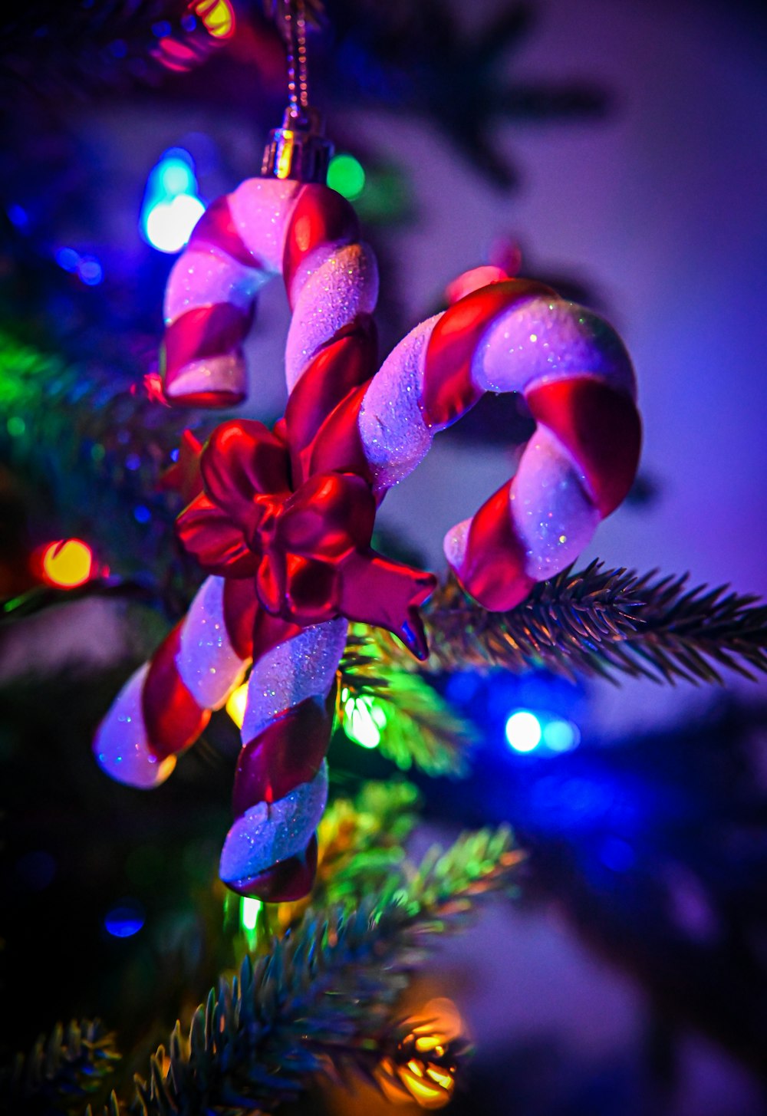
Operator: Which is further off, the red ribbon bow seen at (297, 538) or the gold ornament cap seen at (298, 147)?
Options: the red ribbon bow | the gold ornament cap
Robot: the gold ornament cap
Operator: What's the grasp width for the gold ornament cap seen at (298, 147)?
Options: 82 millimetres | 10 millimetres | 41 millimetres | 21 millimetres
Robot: 10 millimetres
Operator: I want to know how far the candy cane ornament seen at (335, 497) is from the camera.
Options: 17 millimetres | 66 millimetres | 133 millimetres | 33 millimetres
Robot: 133 millimetres
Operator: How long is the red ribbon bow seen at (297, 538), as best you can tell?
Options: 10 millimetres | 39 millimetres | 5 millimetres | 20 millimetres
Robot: 39 millimetres
